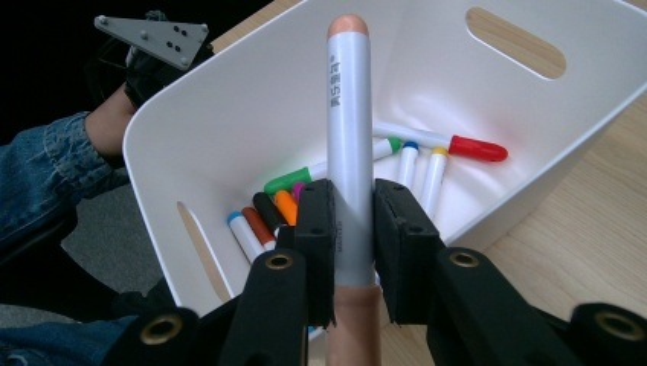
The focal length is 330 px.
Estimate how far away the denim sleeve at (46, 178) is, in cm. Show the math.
Real size ≈ 8.7 cm
Opposite edges: (23, 133), (63, 210)
Size in the image = √((63 − 23)² + (210 − 133)²) = 87 px
Depth = focal length × real size ÷ size in the image = 330 × 8.7 ÷ 87 = 33.0 cm
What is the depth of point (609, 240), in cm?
24.6
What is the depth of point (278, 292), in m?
0.061
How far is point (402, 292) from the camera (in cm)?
7.5
